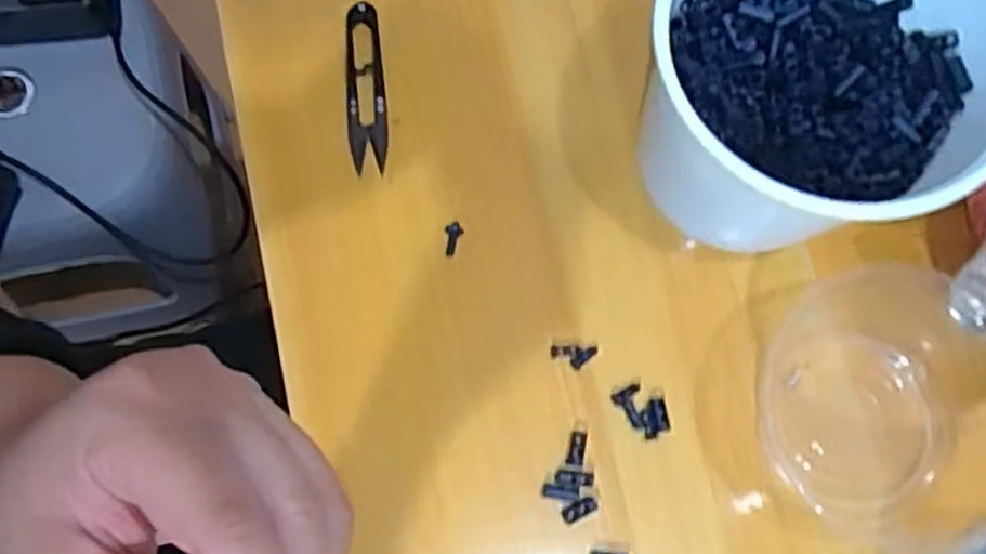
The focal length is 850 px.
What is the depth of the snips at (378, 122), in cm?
49.0
